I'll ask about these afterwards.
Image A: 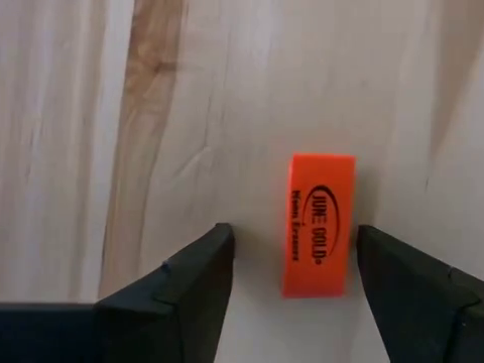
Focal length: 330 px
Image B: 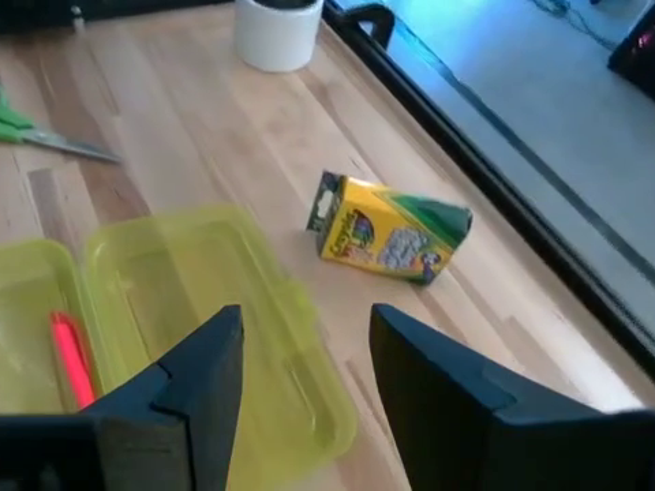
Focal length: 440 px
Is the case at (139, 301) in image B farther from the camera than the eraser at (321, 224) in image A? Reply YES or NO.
YES

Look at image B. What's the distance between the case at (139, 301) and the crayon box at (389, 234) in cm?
approximately 20.0 centimetres

